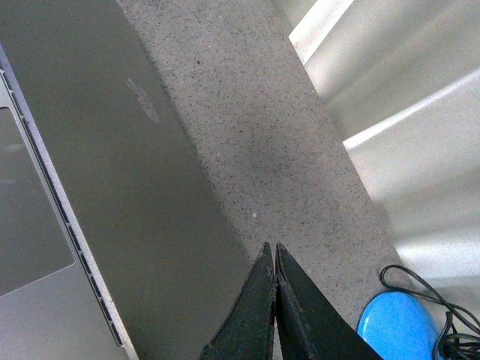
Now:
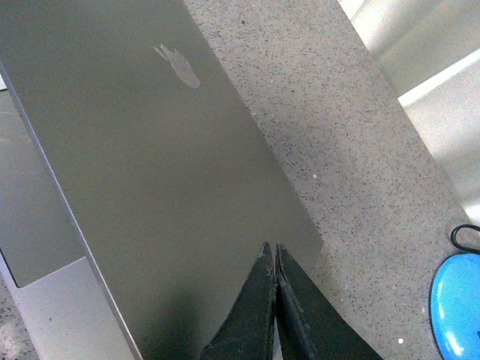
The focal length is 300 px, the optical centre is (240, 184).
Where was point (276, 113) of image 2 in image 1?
[222, 152]
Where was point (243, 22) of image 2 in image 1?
[198, 62]
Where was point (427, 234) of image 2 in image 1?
[358, 272]
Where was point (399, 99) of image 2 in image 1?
[343, 142]
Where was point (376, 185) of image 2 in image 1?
[314, 225]
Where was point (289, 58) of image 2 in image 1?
[241, 99]
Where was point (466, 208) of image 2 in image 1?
[398, 248]
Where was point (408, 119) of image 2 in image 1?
[350, 162]
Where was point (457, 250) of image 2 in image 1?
[385, 289]
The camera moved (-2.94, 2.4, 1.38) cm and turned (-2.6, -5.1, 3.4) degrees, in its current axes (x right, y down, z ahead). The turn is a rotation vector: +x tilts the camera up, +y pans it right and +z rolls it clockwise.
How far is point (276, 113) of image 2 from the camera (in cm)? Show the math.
In image 1: (222, 152)
Lens distortion: small
Without the rotation = (222, 152) rotated by (2.6, 5.1, -3.4) degrees = (246, 139)
Parallax in x = 246 - 276 = -30 px
Pixels from centre = 246 - 240 = 6 px
Depth = (focal length * move right - pixels from centre * move ahead) / parallax = (300 * (-2.94) - 6 * 1.38) / (-30) = (-882 - 8.28) / (-30) = -890.28 / (-30) = 29.7 cm
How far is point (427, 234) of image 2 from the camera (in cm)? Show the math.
In image 1: (358, 272)
Lens distortion: small
Without the rotation = (358, 272) rotated by (2.6, 5.1, -3.4) degrees = (393, 253)
Parallax in x = 393 - 427 = -34 px
Pixels from centre = 393 - 240 = 153 px
Depth = (focal length * move right - pixels from centre * move ahead) / parallax = (300 * (-2.94) - 153 * 1.38) / (-34) = (-882 - 211.14) / (-34) = -1093.14 / (-34) = 32.2 cm
